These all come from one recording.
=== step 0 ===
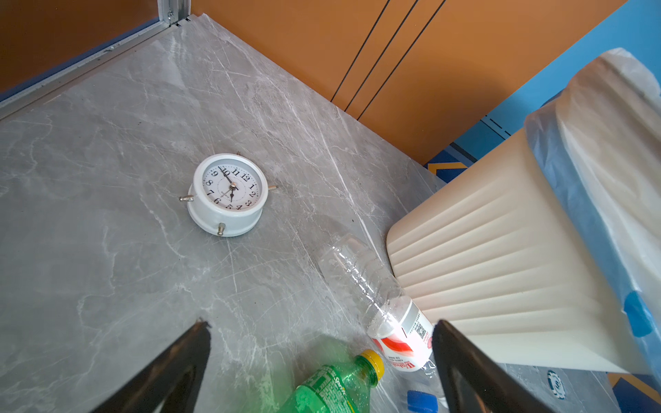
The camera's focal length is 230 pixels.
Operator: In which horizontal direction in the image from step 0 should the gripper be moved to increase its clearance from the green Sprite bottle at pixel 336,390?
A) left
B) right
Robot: A)
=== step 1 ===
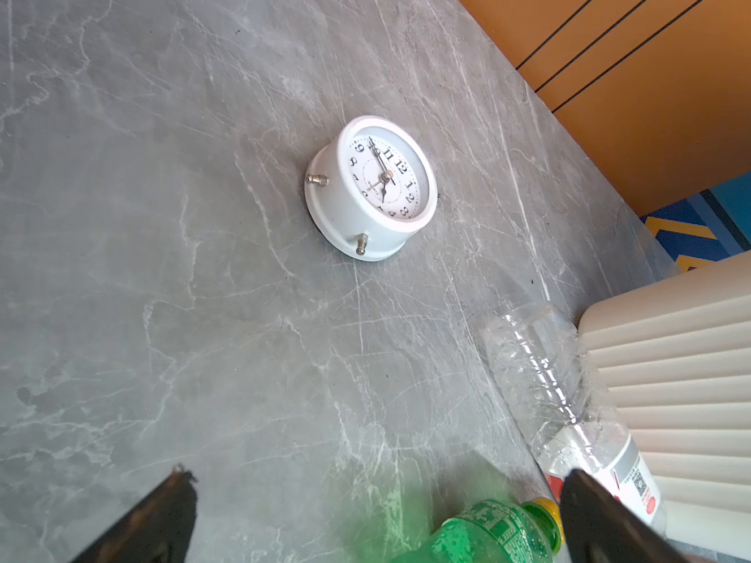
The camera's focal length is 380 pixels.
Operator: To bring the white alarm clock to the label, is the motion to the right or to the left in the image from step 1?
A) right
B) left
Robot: A)
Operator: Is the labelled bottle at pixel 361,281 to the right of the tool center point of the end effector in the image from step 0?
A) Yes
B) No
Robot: A)
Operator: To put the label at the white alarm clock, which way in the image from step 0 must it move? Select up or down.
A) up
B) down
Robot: A)
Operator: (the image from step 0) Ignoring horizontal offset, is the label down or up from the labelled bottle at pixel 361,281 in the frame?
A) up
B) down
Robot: B)
